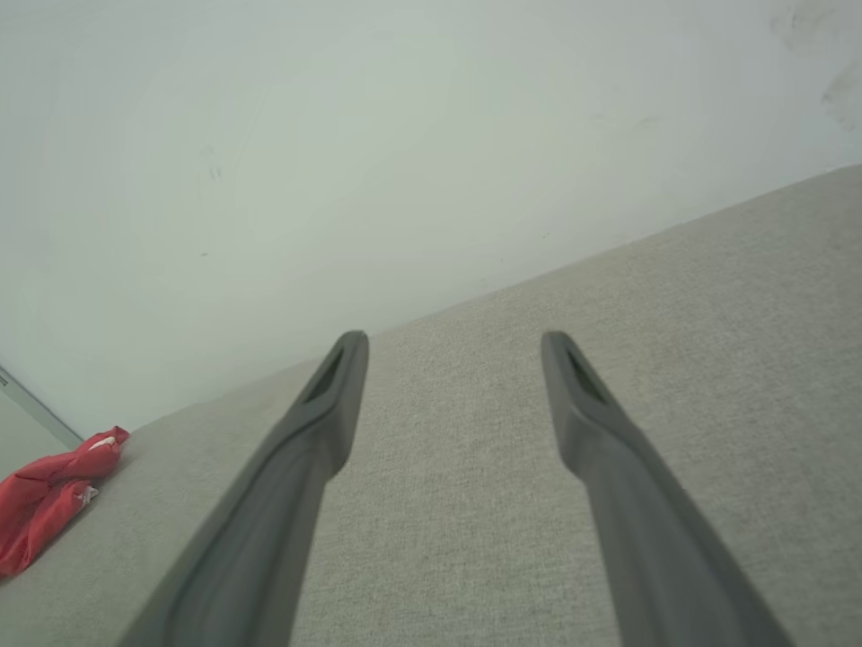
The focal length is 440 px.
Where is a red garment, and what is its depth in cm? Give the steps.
Position in the image: (27, 509)
Endpoints: (1, 483), (55, 534)
Apparent size = sqrt((55 - 1)^2 + (534 - 483)^2) = 74 px
Actual size ≈ 7.6 cm
Depth = focal length * actual size / apparent size = 440 * 7.6 / 74 = 45.2 cm
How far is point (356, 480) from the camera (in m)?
0.306
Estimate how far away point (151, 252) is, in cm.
69.0
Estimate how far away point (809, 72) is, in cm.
47.8
